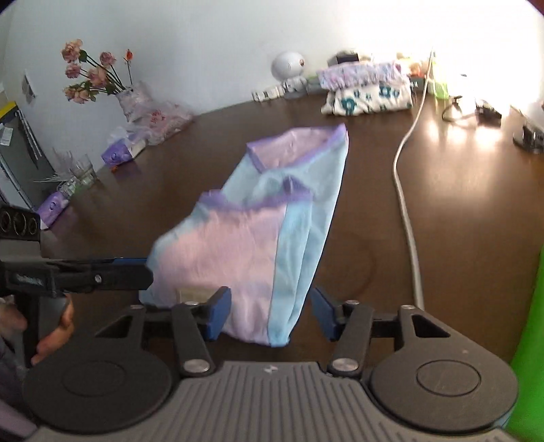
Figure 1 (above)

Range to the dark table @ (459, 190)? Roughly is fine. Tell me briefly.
That's 22 centimetres.
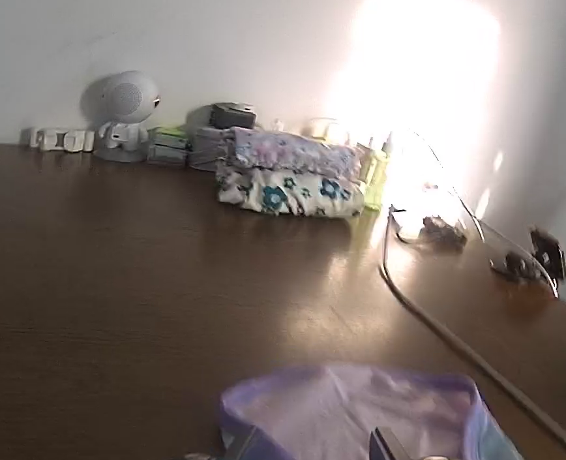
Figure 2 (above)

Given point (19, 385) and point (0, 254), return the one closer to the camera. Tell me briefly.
Looks like point (19, 385).
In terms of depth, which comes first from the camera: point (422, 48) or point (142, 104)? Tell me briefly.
Point (142, 104), I think.
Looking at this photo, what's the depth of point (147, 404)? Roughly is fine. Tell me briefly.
It's 23 centimetres away.
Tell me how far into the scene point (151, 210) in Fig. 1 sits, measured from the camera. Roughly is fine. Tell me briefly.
It's 39 centimetres away.
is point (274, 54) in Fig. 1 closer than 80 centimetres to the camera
yes
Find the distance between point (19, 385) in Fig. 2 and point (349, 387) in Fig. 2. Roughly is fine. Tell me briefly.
Around 19 centimetres.
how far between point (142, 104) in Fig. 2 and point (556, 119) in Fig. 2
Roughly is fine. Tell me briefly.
Just about 84 centimetres.
